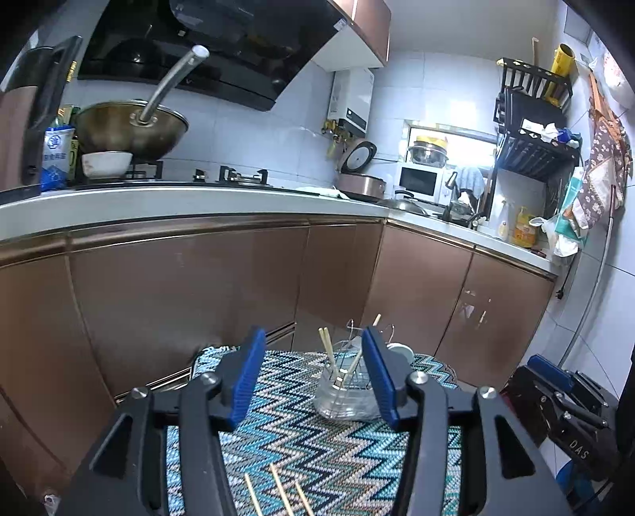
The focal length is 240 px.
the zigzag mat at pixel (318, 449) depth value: 305mm.
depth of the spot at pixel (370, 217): 982mm.
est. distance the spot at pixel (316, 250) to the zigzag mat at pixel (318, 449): 540mm.
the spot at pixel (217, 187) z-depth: 417mm.
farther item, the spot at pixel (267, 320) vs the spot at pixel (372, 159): The spot at pixel (372, 159).
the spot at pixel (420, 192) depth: 1465mm.
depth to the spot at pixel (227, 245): 457mm.
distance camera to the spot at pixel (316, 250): 729mm.
